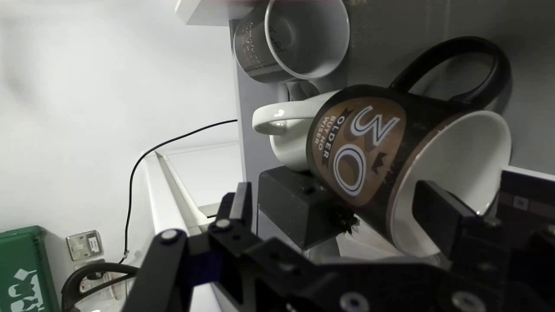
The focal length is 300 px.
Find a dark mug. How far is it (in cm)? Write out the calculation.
Location: (393, 138)
Endpoints: (354, 211), (501, 50)
Span in the image = √((501 - 354)² + (211 - 50)²) = 218 px
Physical span ≈ 12.1 cm
Distance = focal length · physical span / span in the image = 300 · 12.1 / 218 = 16.7 cm
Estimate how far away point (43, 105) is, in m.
0.843
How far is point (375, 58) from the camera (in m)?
0.260
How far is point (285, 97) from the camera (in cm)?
41.7
